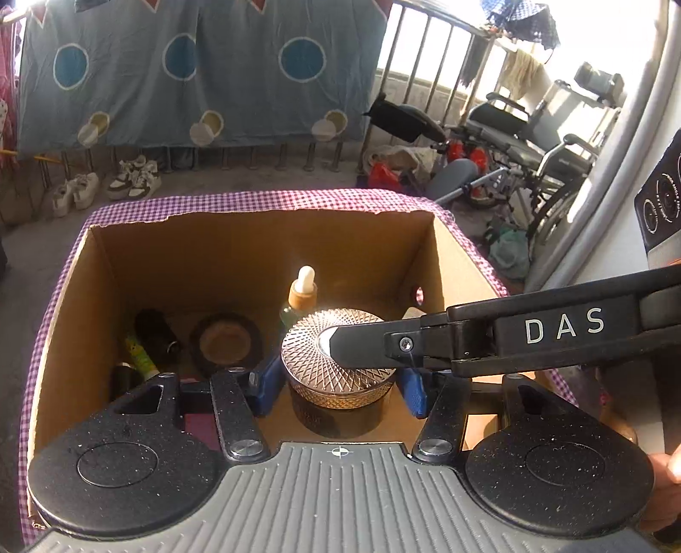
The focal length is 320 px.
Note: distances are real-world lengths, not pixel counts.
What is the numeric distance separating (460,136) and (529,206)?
17.15 inches

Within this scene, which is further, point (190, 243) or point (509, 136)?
point (509, 136)

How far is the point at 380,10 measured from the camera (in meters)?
1.027

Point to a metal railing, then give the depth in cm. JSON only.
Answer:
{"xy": [442, 55], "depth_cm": 125.0}

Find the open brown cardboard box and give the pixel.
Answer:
[462,272]

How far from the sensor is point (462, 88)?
142.3 cm

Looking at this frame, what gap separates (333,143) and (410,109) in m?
0.599

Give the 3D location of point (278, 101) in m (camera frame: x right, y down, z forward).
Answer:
(-0.275, -0.783, 1.236)

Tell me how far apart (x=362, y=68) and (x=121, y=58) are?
1.063 meters

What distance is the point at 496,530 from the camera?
3.8 centimetres

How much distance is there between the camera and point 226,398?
8.2cm

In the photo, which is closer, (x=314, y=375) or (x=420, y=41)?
(x=314, y=375)

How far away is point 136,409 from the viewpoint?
74mm

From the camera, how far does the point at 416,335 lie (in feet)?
0.326

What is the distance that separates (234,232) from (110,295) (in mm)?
123

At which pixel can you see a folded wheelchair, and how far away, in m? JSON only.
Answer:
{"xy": [536, 141], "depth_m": 1.227}

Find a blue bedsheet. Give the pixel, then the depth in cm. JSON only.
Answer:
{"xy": [187, 72], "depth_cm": 99.9}

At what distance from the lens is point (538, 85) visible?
1.300 m

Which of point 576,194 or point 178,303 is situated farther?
point 576,194

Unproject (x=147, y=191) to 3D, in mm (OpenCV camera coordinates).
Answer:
(-785, -360, 1095)

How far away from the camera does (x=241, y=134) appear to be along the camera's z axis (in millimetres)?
1292

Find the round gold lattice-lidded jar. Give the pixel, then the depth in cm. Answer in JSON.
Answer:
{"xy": [335, 369], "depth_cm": 11.7}
